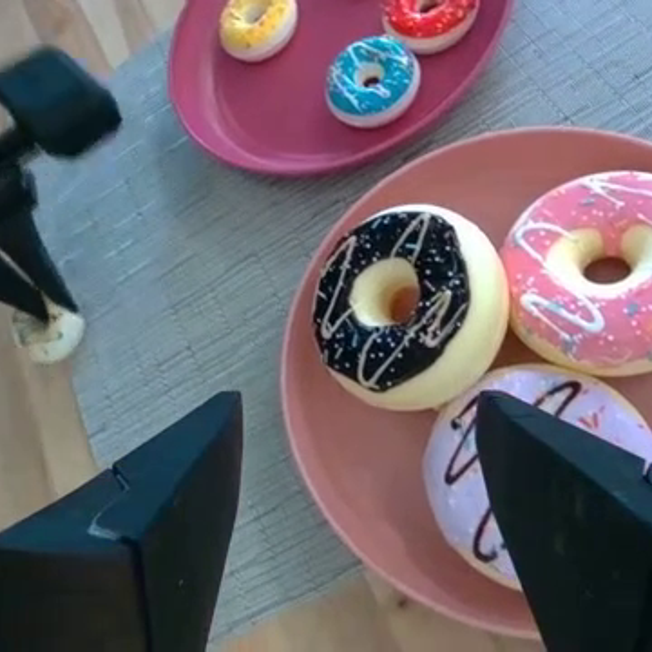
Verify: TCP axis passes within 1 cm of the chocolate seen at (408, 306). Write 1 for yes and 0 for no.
0
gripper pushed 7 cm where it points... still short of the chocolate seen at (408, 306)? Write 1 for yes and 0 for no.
1
